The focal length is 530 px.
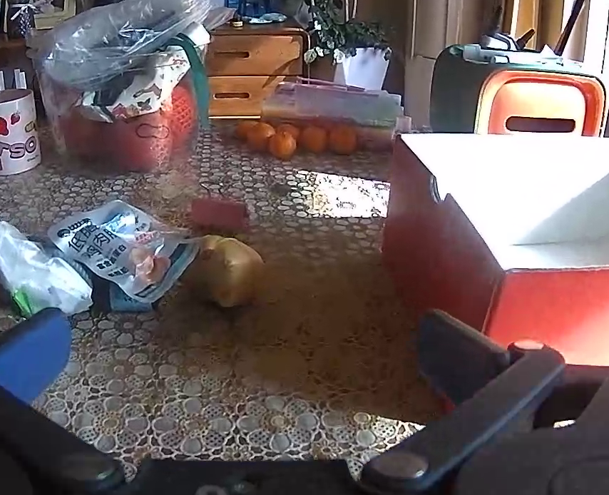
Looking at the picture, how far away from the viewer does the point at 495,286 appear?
24.3 cm

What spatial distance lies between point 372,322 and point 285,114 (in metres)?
0.38

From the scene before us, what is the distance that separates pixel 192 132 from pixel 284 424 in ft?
1.46

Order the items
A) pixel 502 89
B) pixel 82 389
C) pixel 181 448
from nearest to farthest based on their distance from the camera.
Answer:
pixel 181 448 → pixel 82 389 → pixel 502 89

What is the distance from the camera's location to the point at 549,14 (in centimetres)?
149.8

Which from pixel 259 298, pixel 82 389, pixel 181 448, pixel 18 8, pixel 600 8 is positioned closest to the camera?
pixel 181 448

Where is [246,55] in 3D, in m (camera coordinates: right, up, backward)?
(-0.192, 0.650, -1.721)

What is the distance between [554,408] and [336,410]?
0.23 meters

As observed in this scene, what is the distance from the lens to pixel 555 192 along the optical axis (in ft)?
1.47

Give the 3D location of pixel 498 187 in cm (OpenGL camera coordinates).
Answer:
(16.9, 4.8, -43.9)

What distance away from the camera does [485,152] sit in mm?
423

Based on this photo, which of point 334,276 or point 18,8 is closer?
point 334,276

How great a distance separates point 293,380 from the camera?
32.4cm

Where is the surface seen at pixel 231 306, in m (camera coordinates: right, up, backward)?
(-0.050, -0.041, -0.362)

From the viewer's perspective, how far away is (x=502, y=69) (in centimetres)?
50.9

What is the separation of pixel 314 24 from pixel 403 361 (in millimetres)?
1587

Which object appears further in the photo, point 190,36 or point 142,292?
point 190,36

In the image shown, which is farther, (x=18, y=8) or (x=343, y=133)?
(x=18, y=8)

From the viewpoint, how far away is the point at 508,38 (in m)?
0.58

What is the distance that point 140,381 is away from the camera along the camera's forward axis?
0.31 m

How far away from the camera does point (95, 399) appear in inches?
11.57

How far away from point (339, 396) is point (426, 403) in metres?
0.05

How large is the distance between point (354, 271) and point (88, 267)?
20.8 cm
